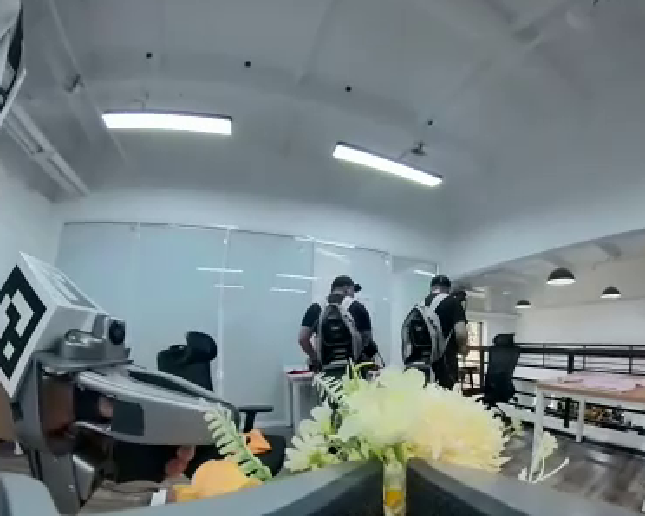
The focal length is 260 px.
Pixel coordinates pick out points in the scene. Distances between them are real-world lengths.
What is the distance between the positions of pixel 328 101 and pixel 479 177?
256.2cm

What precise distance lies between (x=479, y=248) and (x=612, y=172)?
2.186 meters

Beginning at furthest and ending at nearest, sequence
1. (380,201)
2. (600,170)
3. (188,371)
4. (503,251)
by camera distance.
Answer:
(380,201) > (503,251) > (600,170) > (188,371)

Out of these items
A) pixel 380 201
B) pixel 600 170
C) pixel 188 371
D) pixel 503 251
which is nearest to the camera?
pixel 188 371

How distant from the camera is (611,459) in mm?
926

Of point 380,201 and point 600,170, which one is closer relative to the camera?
point 600,170

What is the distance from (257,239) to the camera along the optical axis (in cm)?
371.8

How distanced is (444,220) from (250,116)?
3535mm

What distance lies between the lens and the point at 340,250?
3.957 metres

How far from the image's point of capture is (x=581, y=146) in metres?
2.257

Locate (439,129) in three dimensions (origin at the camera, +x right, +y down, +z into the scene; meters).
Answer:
(1.448, -1.811, 3.293)

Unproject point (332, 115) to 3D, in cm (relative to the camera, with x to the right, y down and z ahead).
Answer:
(5.4, -183.0, 338.4)

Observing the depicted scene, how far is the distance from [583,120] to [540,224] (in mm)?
1494

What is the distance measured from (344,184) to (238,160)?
1.578m

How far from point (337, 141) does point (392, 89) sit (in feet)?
3.366

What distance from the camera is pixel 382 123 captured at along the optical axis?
340.1cm

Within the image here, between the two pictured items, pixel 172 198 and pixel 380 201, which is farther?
pixel 380 201

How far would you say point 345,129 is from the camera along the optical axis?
11.610 ft

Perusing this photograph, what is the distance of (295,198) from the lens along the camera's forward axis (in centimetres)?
397.3

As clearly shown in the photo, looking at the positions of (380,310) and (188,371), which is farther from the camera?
(380,310)

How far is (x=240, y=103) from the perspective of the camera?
331.3cm

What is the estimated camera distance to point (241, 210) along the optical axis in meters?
3.767

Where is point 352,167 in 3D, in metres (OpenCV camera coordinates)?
(0.425, -1.415, 4.152)
